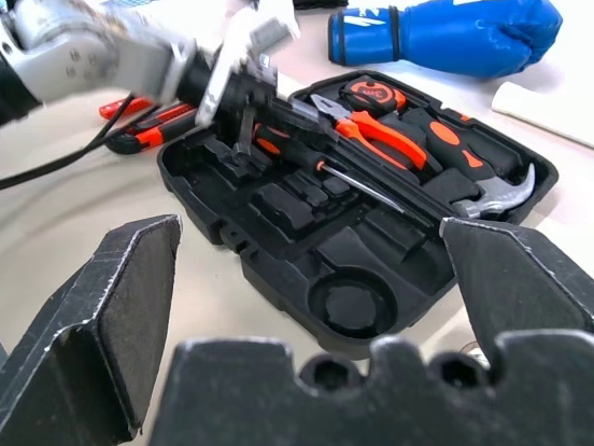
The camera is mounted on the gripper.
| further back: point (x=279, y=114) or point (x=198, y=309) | Point (x=279, y=114). |
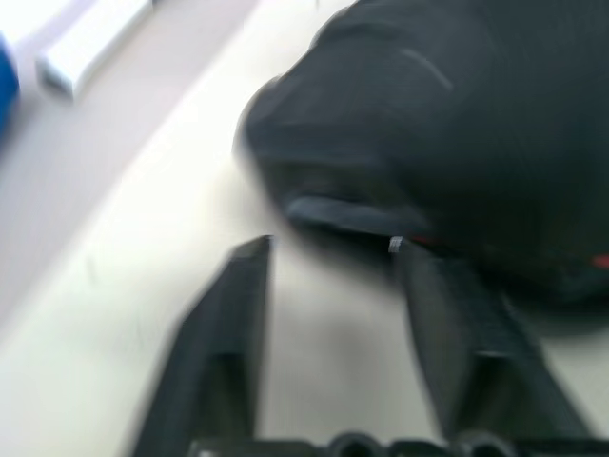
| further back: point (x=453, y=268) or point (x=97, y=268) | Point (x=97, y=268). |
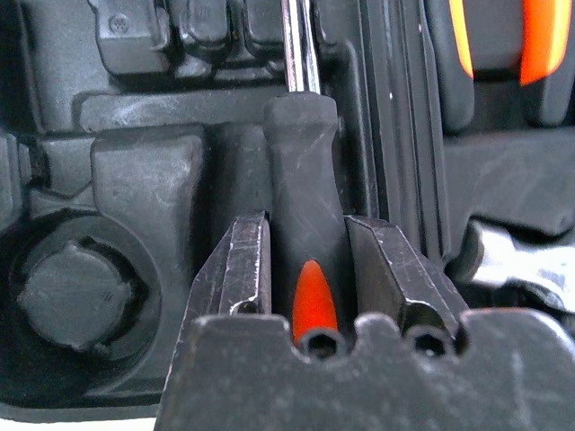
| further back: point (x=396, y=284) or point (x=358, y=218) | Point (x=358, y=218). |
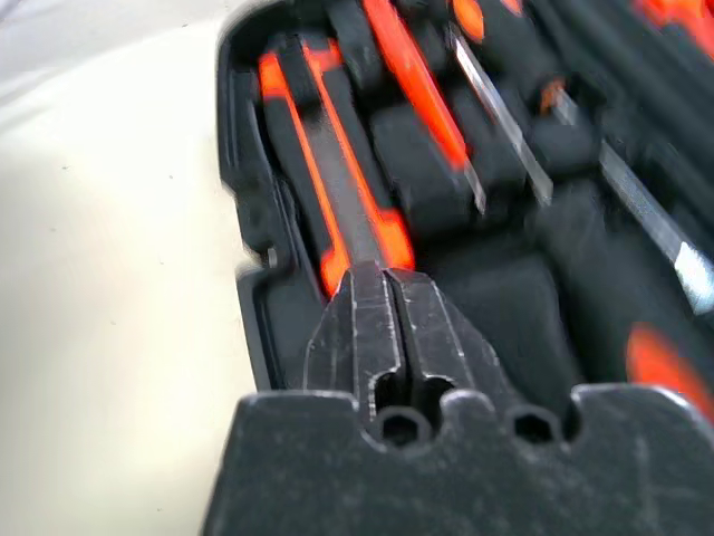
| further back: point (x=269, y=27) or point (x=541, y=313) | Point (x=269, y=27). |
